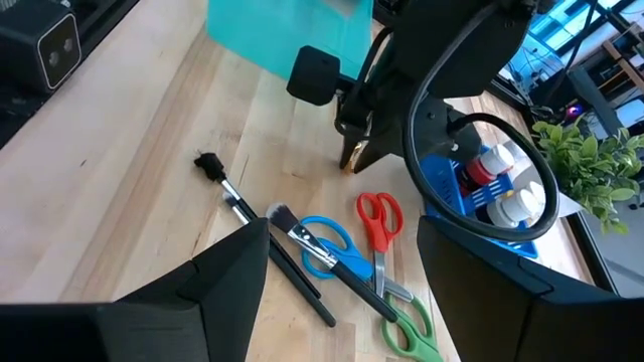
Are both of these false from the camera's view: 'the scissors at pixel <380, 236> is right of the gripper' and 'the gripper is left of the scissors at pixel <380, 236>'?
no
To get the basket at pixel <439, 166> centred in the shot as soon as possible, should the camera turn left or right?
right
